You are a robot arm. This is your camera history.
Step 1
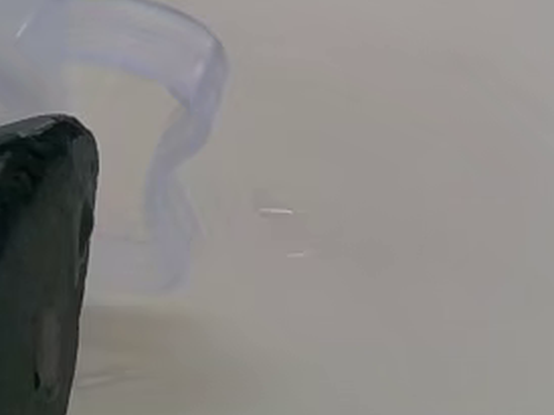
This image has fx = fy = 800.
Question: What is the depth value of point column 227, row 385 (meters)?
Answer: 0.165 m

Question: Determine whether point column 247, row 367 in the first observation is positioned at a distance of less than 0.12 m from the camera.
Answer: No

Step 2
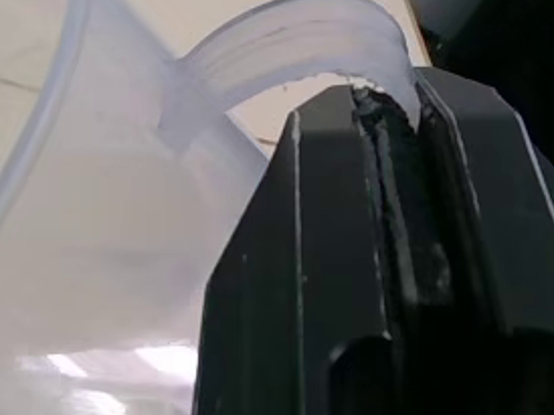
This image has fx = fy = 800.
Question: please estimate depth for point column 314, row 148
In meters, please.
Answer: 0.069 m

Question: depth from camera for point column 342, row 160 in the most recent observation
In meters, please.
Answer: 0.067 m

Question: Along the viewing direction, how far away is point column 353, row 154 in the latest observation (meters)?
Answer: 0.068 m

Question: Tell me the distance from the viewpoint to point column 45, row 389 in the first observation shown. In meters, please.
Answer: 0.078 m

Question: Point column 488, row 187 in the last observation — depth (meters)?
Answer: 0.064 m

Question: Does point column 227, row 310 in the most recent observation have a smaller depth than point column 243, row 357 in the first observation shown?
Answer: Yes

